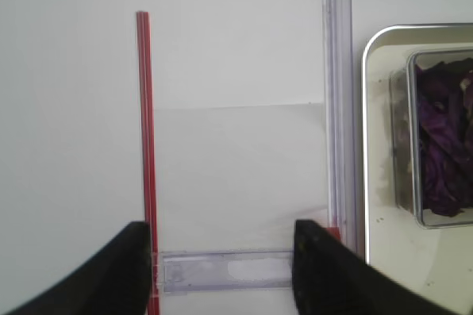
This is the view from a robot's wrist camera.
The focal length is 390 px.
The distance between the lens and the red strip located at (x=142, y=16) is 13.3 inches.
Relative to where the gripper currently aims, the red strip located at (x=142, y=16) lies 2.6 inches to the left and 2.4 inches up.
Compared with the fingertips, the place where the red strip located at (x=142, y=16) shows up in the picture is higher.
